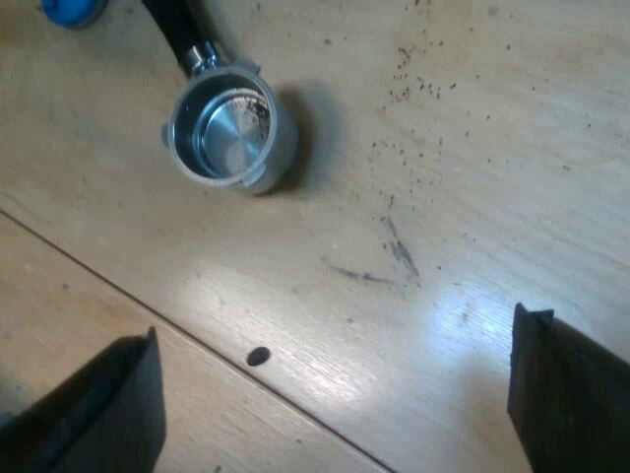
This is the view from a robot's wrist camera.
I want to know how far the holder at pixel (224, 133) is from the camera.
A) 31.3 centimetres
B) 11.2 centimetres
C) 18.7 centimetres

A

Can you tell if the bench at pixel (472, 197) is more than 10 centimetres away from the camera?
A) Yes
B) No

A

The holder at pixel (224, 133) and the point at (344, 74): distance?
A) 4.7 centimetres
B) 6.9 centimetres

B

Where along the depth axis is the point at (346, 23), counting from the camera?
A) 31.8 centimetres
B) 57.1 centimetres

A

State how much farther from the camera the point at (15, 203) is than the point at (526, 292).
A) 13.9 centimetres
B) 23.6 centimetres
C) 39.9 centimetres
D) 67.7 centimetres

A

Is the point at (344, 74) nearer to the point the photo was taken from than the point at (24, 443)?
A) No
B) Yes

A

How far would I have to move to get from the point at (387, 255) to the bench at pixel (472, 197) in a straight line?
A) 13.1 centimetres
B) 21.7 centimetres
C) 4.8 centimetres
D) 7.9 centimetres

C

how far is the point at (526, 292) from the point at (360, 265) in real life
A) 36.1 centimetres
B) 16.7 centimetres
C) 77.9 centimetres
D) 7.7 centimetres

D

